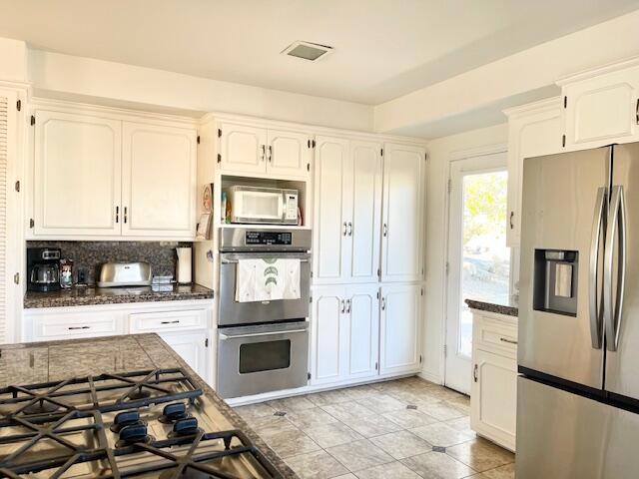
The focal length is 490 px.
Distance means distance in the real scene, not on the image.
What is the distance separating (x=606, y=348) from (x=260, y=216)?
2354mm

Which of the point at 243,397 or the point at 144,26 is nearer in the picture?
the point at 144,26

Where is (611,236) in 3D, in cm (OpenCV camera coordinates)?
(120, -1, 200)

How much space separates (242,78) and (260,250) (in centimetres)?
127

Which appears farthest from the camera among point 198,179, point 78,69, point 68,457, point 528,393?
point 198,179

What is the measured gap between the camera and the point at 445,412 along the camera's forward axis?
362 centimetres

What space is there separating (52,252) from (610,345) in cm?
343

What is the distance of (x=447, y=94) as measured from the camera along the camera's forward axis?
347 cm

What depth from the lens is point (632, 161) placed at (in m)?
1.99

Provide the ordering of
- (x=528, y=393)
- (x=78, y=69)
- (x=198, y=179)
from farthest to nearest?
1. (x=198, y=179)
2. (x=78, y=69)
3. (x=528, y=393)

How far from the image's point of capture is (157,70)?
3.40 m

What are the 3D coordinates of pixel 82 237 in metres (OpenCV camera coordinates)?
(-1.64, -0.02, 3.37)

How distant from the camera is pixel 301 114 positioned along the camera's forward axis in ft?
12.9

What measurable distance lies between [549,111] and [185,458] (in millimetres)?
2760

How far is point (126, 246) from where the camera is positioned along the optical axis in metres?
3.75

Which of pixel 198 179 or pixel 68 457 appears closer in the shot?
pixel 68 457

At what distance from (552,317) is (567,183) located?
0.63 metres

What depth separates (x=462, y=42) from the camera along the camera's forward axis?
2.79 meters

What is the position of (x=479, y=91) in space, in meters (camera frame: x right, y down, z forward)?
(1.05, -0.98, 3.20)

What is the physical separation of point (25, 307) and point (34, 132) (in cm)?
115

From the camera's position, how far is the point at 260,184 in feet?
13.2

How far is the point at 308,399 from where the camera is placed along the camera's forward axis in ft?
12.6

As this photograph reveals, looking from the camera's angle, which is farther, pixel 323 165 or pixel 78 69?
pixel 323 165
